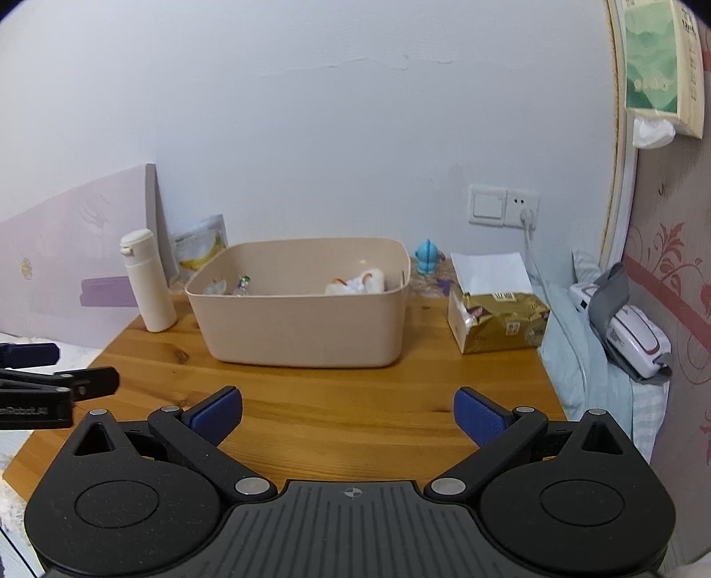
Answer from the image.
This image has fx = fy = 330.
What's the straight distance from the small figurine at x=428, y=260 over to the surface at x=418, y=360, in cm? 28.8 cm
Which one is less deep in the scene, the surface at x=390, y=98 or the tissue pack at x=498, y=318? the tissue pack at x=498, y=318
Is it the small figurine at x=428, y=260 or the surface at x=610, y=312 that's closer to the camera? the surface at x=610, y=312
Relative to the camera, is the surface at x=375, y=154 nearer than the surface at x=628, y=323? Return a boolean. false
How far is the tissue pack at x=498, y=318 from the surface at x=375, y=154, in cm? 45.7 cm
